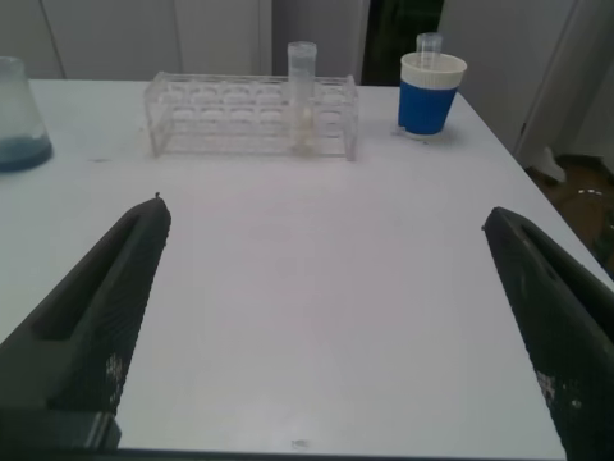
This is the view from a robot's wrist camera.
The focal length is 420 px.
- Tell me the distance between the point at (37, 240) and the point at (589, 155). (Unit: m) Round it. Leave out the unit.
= 2.19
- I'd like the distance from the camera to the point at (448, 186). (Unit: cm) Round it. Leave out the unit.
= 46
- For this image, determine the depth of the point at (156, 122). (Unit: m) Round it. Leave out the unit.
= 0.48
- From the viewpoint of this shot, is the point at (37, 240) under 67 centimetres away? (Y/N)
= Y
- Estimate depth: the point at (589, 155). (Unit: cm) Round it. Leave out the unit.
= 190
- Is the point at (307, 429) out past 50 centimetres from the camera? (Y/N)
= N
